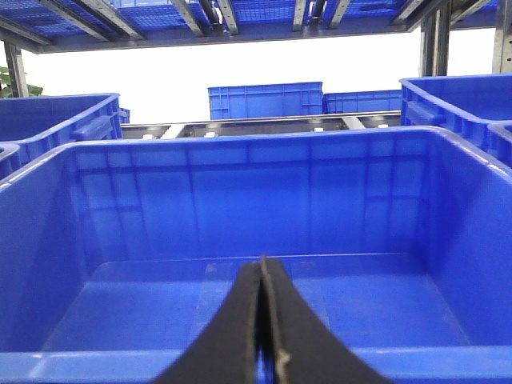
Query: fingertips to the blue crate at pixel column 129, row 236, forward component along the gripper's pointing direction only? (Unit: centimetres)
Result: About 34.2 centimetres.
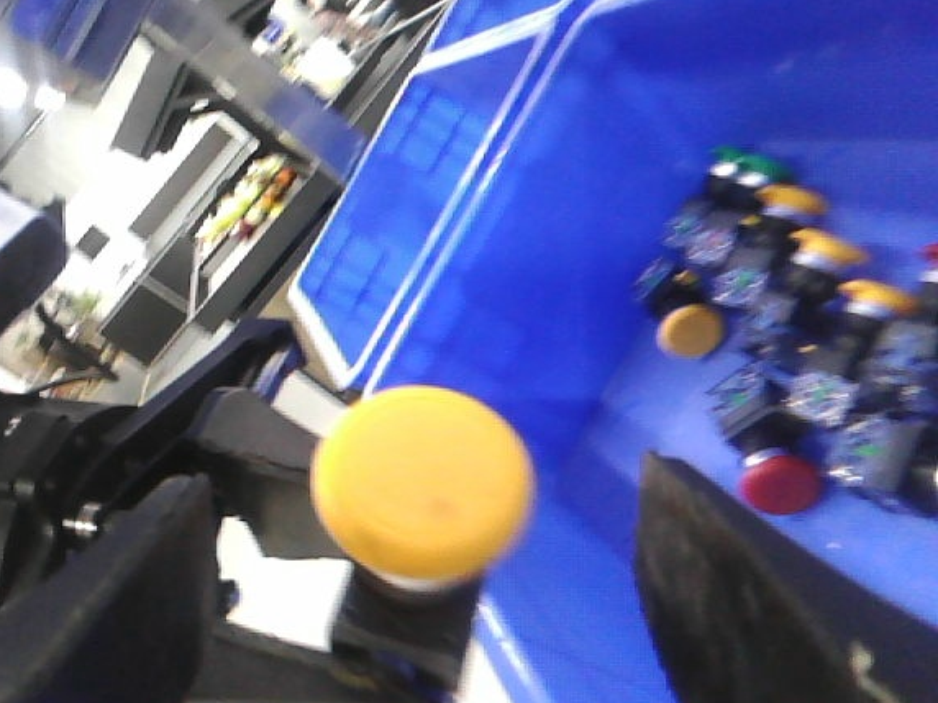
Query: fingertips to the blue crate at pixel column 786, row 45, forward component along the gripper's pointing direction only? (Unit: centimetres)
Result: About 35.2 centimetres.
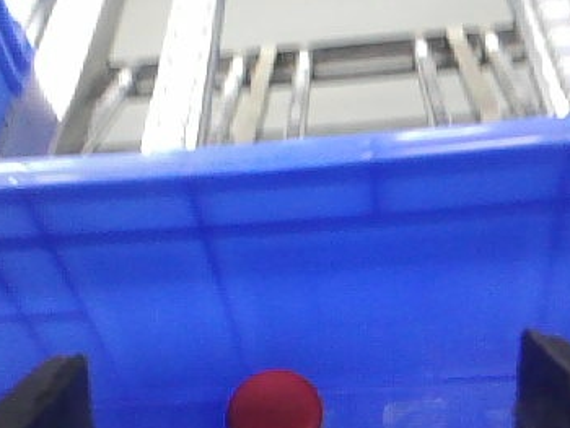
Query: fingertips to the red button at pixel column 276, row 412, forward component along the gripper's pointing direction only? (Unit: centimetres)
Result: About 17.1 centimetres.
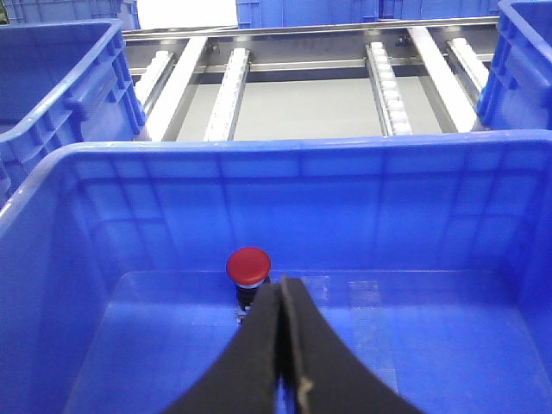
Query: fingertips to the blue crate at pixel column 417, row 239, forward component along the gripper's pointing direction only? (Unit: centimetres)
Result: About 27.4 centimetres.
